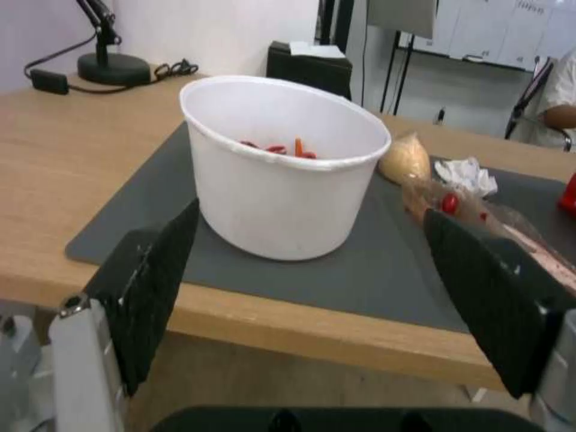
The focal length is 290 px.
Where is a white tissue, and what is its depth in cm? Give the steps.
Pixel: (465, 173)
Edges: (435, 161), (496, 184)
Size in pixels = sqrt((496 - 435)^2 + (184 - 161)^2) = 65 px
Real size ≈ 10.8 cm
Distance from the camera = focal length * real size / size in pixels = 290 * 10.8 / 65 = 48.2 cm
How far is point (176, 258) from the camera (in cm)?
10.5
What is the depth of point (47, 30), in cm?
73.3
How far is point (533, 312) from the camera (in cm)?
7.3
